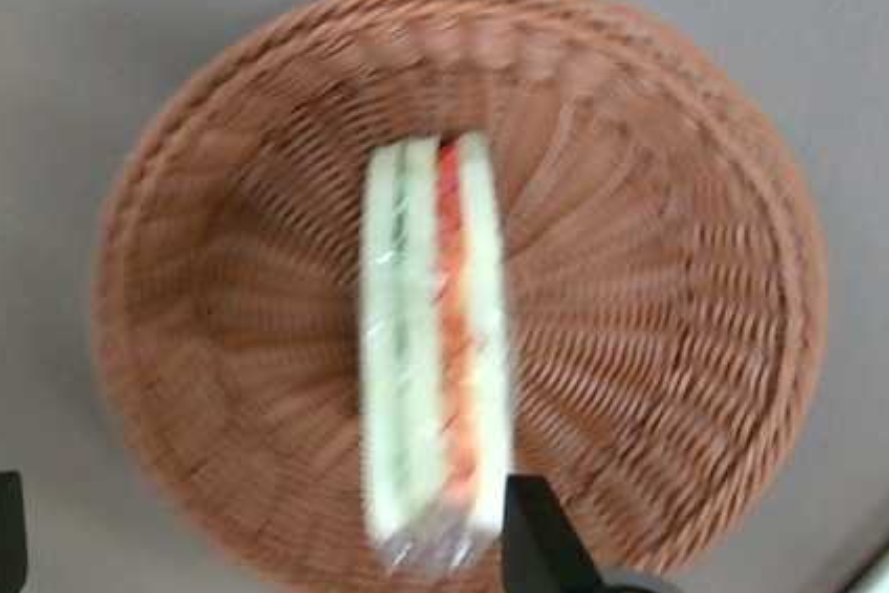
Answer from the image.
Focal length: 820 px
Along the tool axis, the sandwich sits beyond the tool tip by 124 mm.
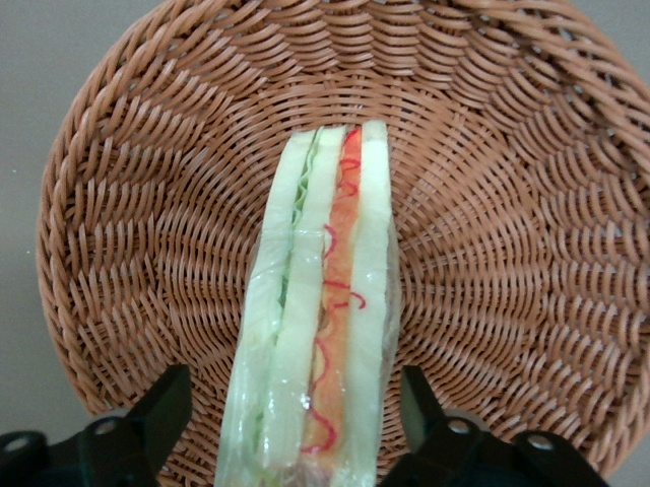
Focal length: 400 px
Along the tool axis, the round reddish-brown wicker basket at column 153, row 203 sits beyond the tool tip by 61 mm.
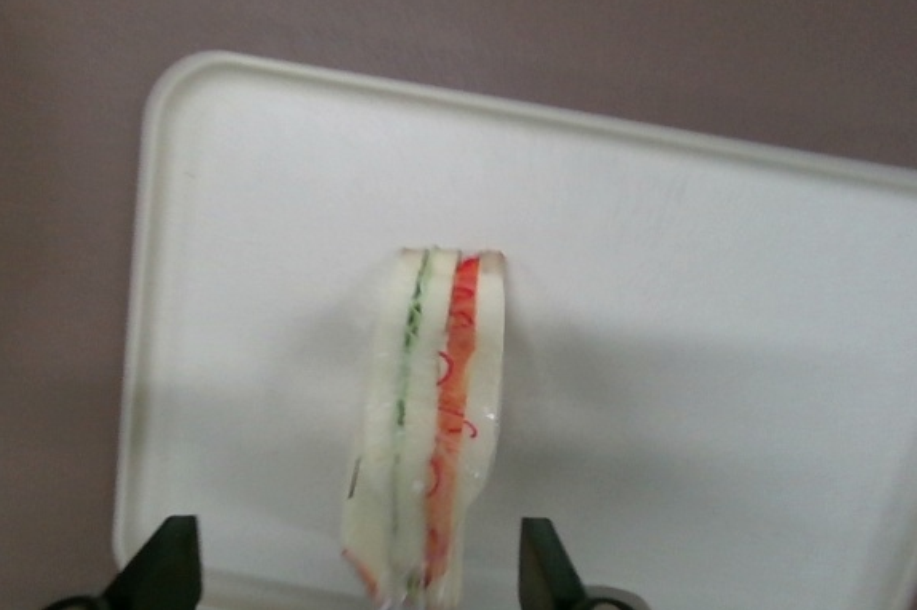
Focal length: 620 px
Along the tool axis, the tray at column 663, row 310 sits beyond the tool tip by 123 mm.
